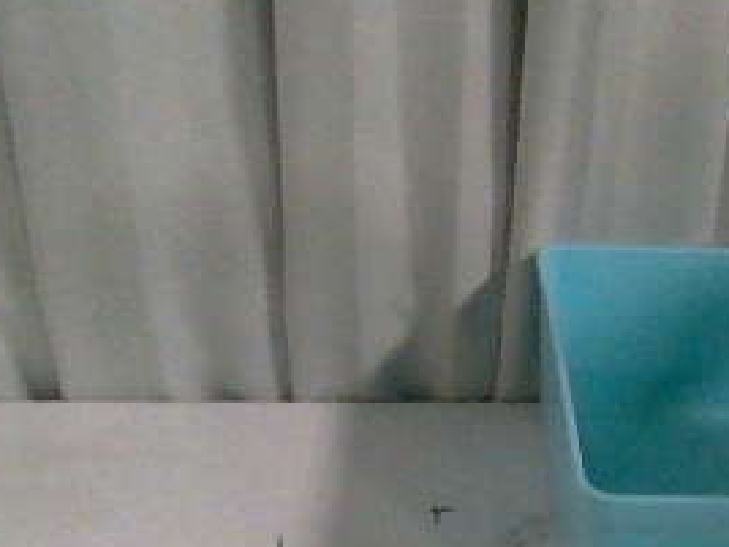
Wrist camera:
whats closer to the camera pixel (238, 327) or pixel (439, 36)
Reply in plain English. The nearer one is pixel (439, 36).
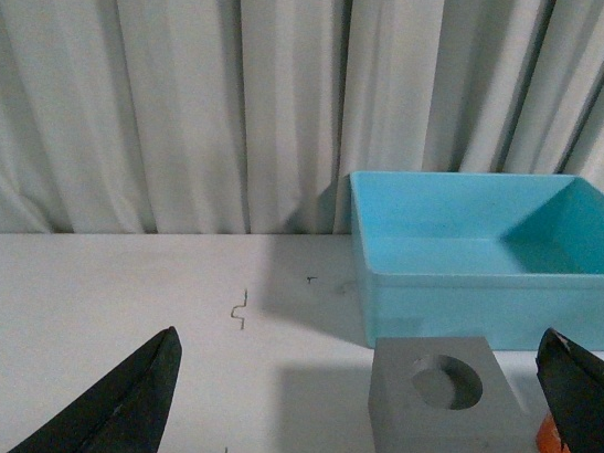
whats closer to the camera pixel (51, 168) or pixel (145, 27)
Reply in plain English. The nearer one is pixel (145, 27).
